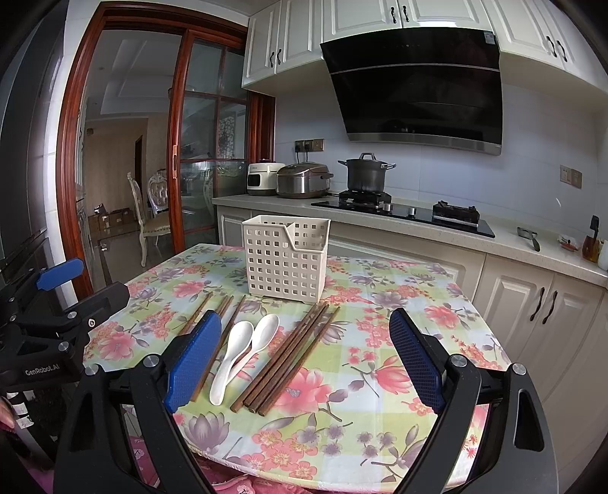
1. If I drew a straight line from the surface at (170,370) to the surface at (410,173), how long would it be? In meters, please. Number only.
1.412
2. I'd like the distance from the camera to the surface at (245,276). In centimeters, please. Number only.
54.0
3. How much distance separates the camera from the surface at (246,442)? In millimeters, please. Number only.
170
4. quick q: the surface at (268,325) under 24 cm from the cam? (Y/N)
N
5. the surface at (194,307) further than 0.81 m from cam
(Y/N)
N
